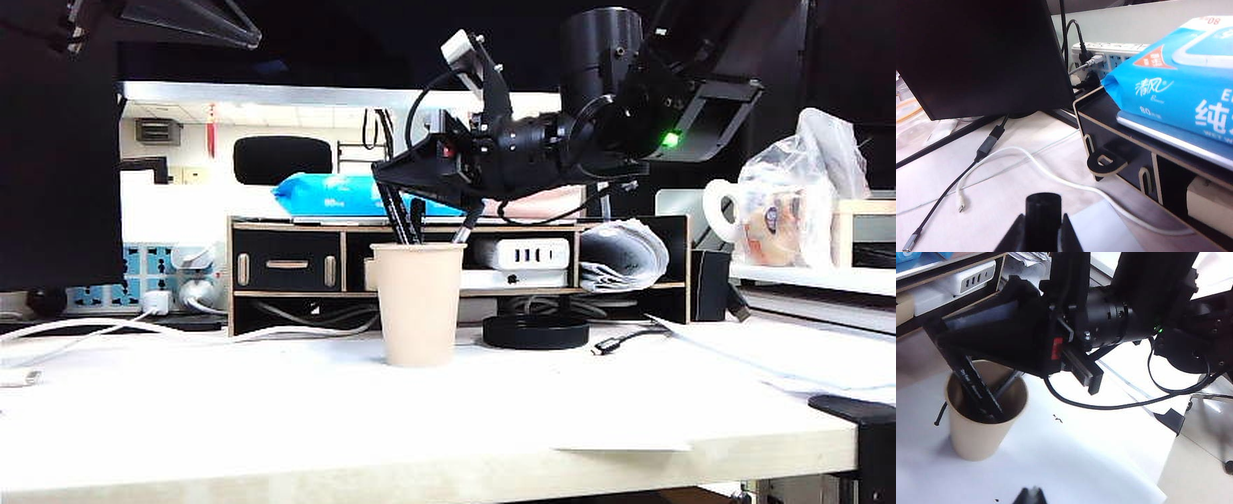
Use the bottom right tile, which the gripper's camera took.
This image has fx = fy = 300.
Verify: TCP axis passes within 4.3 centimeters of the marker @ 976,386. No
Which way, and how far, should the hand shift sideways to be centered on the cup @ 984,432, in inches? About 2.5 inches left, I think.
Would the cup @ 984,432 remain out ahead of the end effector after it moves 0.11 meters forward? Yes
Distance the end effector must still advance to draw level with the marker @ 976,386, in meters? Around 0.156 meters to go.
